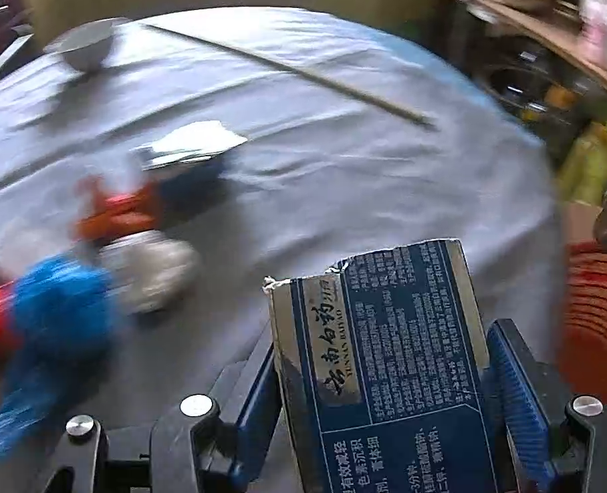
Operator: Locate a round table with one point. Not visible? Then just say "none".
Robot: <321, 137>
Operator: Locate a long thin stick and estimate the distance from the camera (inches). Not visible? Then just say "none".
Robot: <344, 89>, 16.5in
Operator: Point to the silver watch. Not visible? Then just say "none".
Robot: none
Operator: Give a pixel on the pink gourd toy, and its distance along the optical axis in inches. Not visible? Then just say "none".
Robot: none
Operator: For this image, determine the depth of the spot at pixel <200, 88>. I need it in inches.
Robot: ~17.3in
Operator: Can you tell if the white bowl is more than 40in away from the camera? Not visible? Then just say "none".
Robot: no
